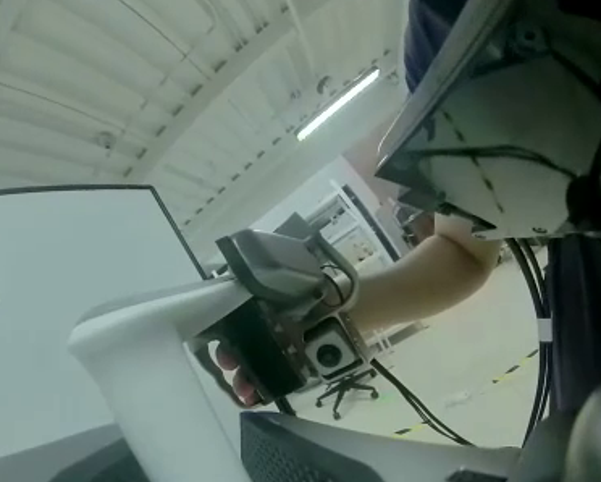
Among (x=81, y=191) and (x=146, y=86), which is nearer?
(x=81, y=191)

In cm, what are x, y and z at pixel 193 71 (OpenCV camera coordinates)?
(-71.4, -136.0, 163.8)

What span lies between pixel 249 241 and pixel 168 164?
8.631 feet

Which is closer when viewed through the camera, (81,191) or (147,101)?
(81,191)

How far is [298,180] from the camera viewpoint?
3.828 m

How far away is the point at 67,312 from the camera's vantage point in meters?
0.293

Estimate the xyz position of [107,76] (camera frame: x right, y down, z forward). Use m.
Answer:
(-1.124, -1.167, 1.147)

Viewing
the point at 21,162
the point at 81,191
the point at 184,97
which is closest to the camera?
the point at 81,191

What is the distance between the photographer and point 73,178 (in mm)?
1463

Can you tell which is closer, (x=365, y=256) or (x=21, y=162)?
(x=21, y=162)

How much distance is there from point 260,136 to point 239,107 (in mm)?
676

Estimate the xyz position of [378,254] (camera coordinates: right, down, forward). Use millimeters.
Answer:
(943, 148, 3080)

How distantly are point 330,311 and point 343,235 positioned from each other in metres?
3.153

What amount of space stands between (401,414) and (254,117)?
9.989 ft

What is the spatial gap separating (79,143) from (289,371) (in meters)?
2.141

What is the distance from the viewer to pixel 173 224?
679mm

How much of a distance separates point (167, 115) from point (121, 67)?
0.626 meters

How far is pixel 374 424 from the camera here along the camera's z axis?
1.605 metres

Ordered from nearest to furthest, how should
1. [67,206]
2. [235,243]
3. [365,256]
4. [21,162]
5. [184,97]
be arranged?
[235,243] → [67,206] → [21,162] → [184,97] → [365,256]

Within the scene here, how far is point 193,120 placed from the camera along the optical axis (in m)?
1.837

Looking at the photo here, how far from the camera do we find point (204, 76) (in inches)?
69.26

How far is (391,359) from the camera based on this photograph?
2531 millimetres

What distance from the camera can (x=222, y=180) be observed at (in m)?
3.266
